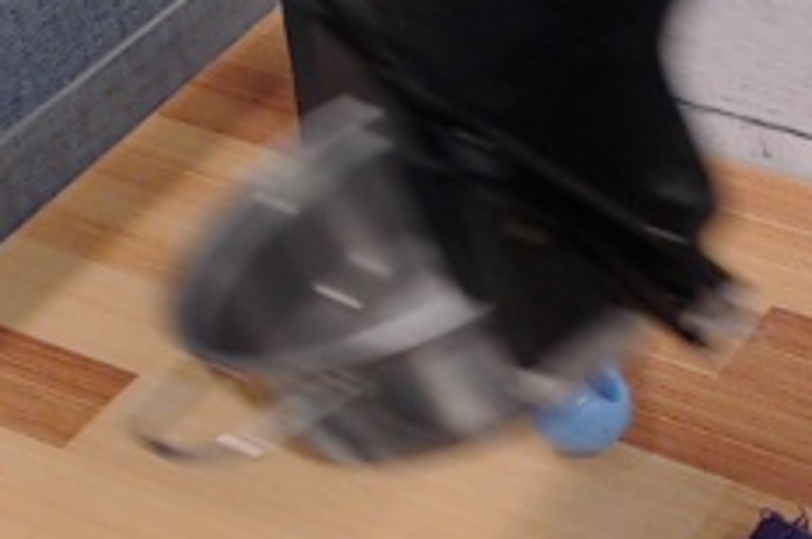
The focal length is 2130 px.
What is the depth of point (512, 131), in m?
0.298
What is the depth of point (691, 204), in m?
0.288
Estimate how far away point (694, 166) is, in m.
0.291
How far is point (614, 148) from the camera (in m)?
0.295
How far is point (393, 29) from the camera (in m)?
0.303
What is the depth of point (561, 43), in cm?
30.6
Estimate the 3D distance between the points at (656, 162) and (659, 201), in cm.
0.7
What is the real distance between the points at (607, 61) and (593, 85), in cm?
0.5
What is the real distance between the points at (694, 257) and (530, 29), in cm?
3.9
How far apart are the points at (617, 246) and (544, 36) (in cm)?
3.1
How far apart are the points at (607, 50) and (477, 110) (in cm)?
2.1
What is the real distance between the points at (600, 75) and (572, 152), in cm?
1.5
